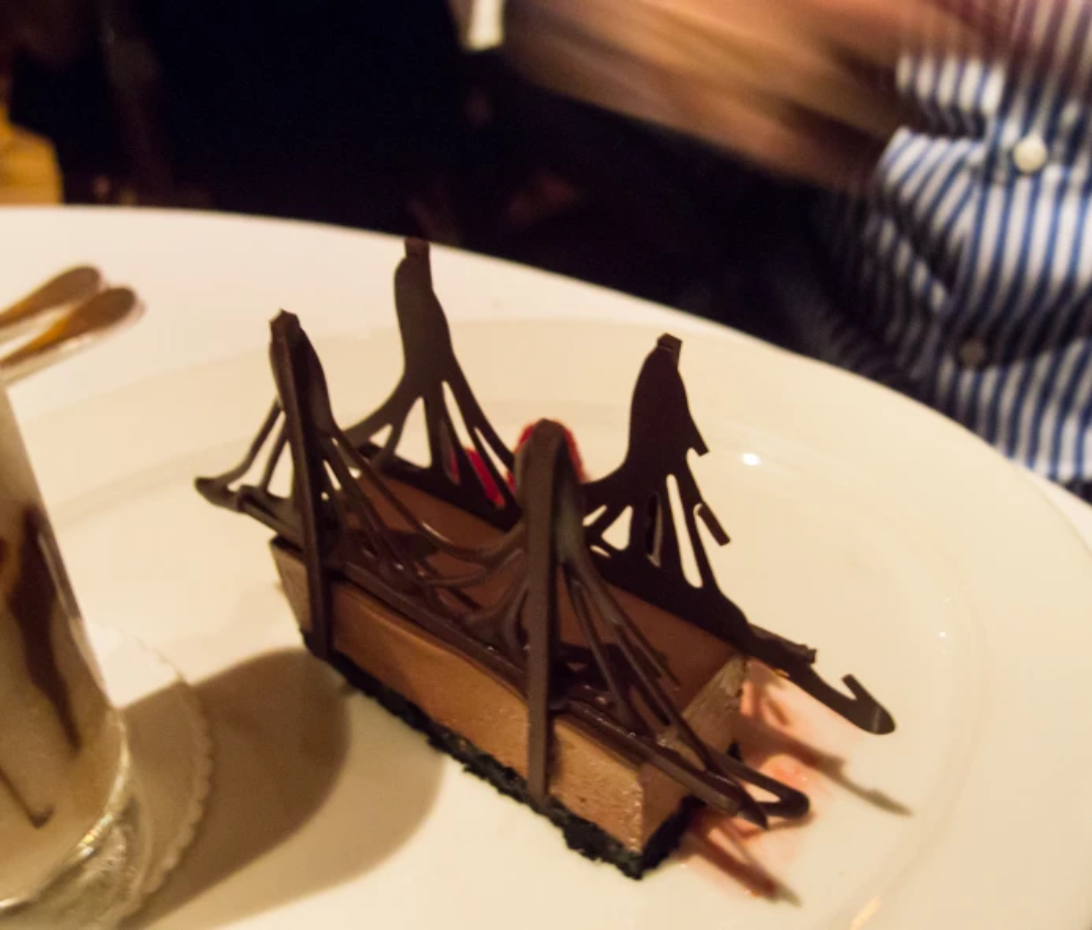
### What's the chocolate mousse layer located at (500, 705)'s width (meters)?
Approx. 0.038m

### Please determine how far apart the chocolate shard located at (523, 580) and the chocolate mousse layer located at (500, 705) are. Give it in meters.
Approx. 0.027m

